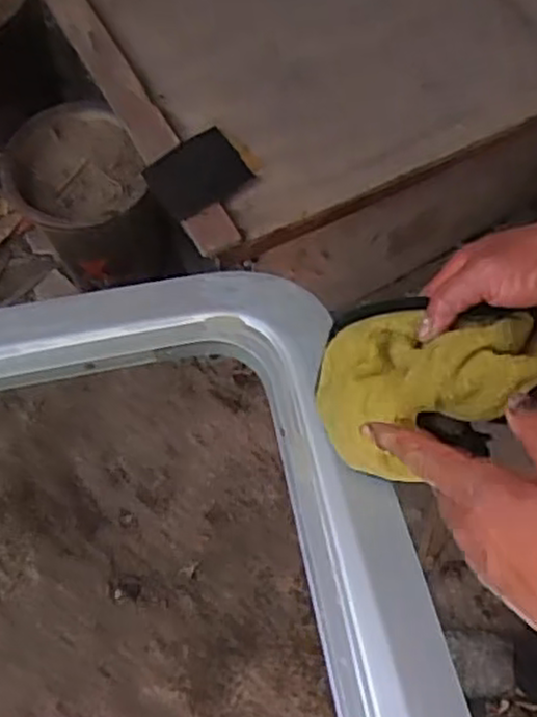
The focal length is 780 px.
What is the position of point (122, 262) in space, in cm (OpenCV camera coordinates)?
(-26.0, -16.9, 139.0)

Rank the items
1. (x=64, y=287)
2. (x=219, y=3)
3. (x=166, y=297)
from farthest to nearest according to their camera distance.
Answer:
(x=64, y=287) → (x=219, y=3) → (x=166, y=297)

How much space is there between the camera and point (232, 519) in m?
1.33

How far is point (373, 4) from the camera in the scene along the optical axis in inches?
52.30

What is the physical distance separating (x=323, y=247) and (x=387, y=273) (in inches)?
8.50

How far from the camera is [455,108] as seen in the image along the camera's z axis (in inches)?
51.13

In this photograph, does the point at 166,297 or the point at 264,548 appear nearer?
the point at 166,297

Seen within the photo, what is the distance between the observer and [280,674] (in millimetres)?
1212

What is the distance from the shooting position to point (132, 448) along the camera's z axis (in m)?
1.42

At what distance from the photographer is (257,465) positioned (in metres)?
1.39

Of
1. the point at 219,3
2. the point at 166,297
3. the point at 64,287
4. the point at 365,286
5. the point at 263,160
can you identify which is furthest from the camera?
the point at 64,287

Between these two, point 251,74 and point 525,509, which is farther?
point 251,74

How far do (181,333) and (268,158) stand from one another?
0.48 m

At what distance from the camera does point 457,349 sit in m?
0.52

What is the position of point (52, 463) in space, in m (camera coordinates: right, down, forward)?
(-0.390, 0.191, 1.399)

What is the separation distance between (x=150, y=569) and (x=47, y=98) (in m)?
0.99

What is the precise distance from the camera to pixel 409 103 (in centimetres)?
130.6

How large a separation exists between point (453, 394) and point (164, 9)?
1.01 m

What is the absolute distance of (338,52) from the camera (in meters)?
1.31

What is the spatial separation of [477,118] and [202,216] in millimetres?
449

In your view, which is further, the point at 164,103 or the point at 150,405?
the point at 150,405

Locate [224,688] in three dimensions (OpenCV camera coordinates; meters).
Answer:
(-0.068, 0.514, 1.199)

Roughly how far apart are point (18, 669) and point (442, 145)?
1.03 metres
